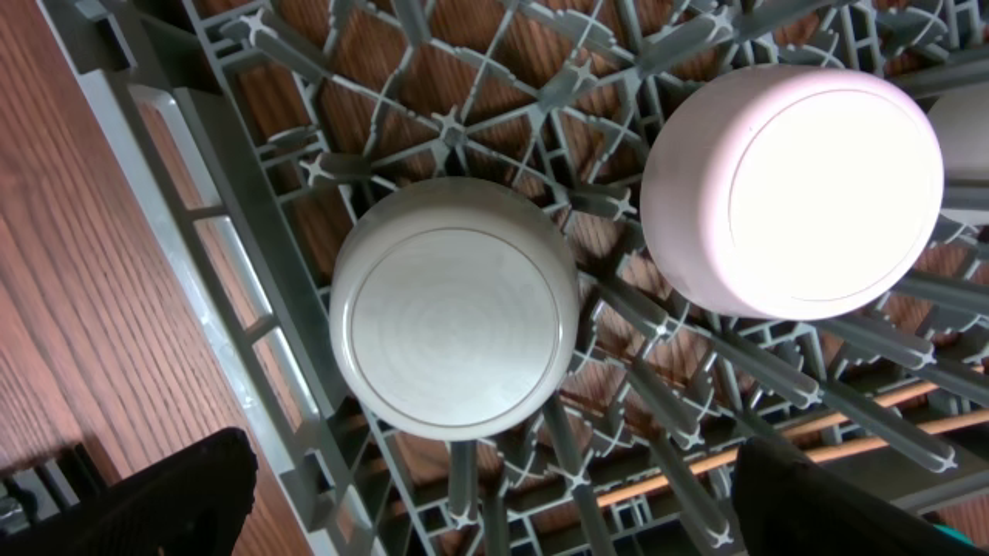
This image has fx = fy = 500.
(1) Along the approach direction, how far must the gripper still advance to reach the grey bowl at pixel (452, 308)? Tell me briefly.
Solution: About 9.8 centimetres.
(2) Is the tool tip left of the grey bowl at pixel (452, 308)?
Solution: nope
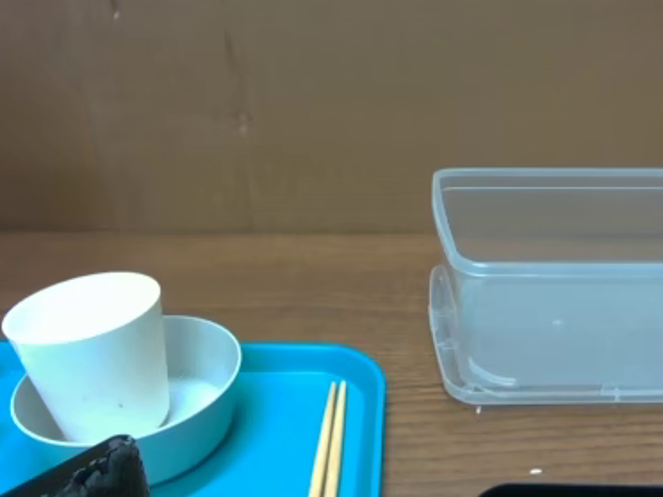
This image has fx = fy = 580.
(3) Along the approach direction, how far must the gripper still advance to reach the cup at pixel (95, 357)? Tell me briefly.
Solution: About 17.1 centimetres.
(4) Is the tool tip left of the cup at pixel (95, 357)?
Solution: nope
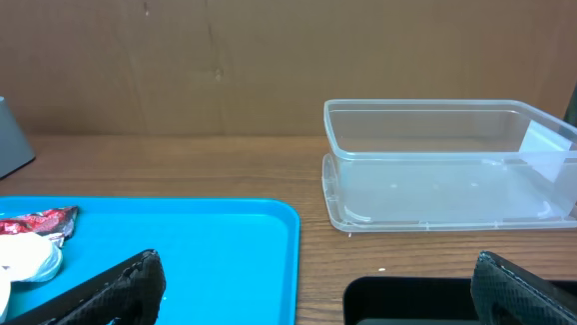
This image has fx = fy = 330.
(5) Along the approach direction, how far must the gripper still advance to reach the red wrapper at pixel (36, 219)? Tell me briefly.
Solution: About 22.4 centimetres.
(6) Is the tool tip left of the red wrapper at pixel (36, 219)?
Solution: nope
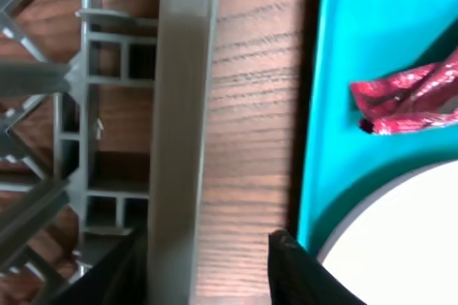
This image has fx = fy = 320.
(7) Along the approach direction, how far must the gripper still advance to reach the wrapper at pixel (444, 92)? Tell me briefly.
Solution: About 6.3 centimetres.
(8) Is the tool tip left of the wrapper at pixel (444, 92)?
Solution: yep
